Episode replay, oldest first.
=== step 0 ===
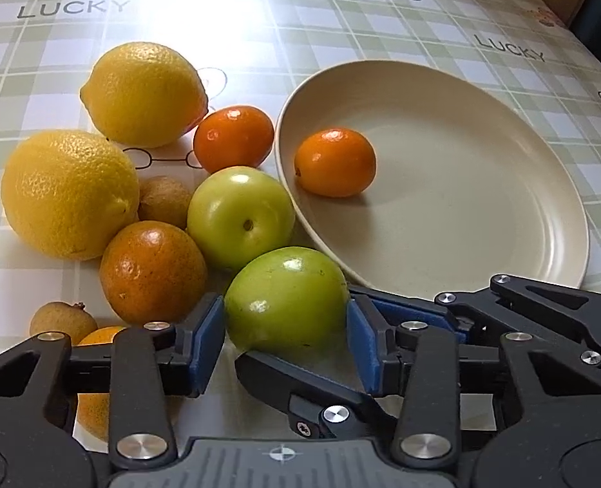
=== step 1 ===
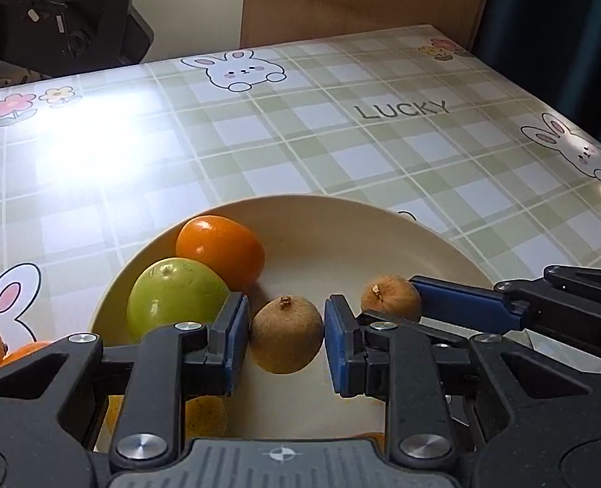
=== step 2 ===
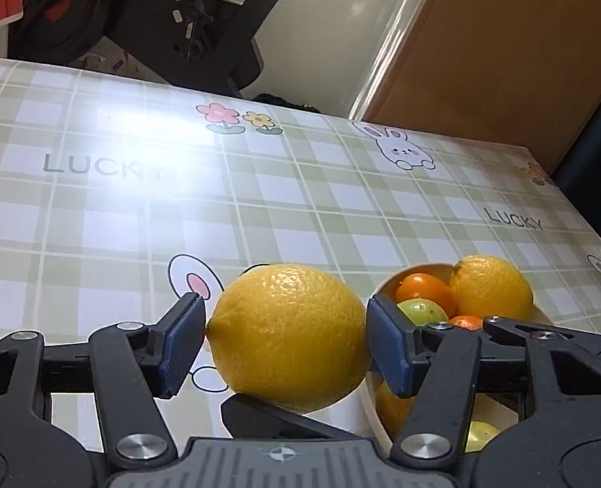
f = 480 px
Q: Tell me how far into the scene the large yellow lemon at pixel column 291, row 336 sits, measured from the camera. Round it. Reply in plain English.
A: Estimated at 6 in.
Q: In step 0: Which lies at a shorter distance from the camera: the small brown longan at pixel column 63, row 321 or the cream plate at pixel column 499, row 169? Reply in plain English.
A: The small brown longan is in front.
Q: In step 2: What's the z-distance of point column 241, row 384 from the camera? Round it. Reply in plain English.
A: About 6 in.
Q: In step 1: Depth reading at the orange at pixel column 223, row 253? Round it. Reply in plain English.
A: I'd say 8 in.
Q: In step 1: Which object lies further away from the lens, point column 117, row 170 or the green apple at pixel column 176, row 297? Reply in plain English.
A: Point column 117, row 170, it's more distant.
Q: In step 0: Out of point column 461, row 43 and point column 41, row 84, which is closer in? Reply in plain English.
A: point column 41, row 84
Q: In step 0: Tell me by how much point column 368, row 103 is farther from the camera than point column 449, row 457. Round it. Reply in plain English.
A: 10 in more distance.
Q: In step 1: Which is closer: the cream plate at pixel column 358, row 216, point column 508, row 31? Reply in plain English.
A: Pretty sure it's the cream plate at pixel column 358, row 216.
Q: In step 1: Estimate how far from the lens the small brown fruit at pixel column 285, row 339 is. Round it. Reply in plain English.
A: Looks like 6 in.
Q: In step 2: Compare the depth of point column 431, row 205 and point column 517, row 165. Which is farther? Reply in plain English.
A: That's point column 517, row 165.
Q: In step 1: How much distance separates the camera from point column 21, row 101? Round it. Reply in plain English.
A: I'd estimate 13 in.
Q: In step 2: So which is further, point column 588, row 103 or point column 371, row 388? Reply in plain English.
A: Point column 588, row 103 is further away.
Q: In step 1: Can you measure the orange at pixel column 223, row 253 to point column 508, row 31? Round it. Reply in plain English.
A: Estimated: 20 in.
